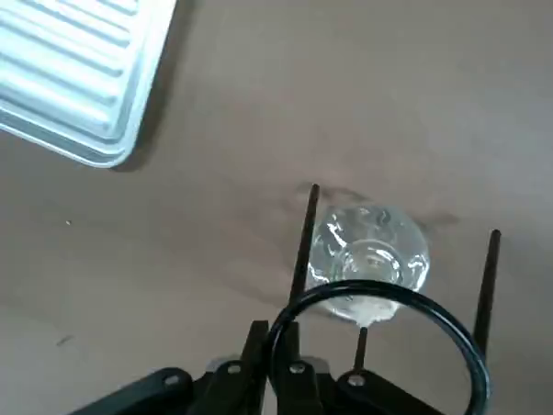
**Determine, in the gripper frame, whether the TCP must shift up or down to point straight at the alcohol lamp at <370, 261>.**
For pointing at the alcohol lamp at <370, 261>, the required vertical shift in the gripper's frame is up.

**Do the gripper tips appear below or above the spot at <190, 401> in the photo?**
The gripper tips appear above the spot at <190, 401> in the photo.

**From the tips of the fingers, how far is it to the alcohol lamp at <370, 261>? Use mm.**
From the end effector fingertips to the alcohol lamp at <370, 261> it is 76 millimeters.

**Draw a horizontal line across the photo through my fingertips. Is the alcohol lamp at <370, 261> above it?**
Yes.

